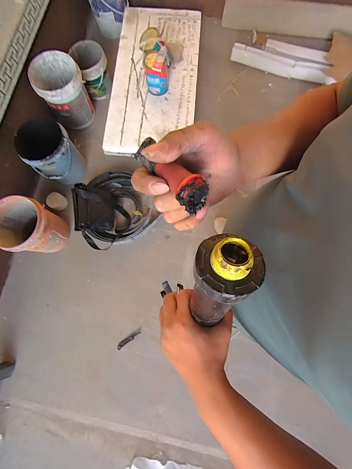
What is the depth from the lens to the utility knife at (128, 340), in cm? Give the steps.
Opposite edges: (117, 348), (141, 329)
Real size across the view ≈ 19.3 cm
Size in pixels = sqrt((141 - 117)^2 + (348 - 329)^2) = 31 px
Focal length ≈ 210 px
Depth = focal length * real size / size in pixels = 210 * 19.3 / 31 = 130.7 cm
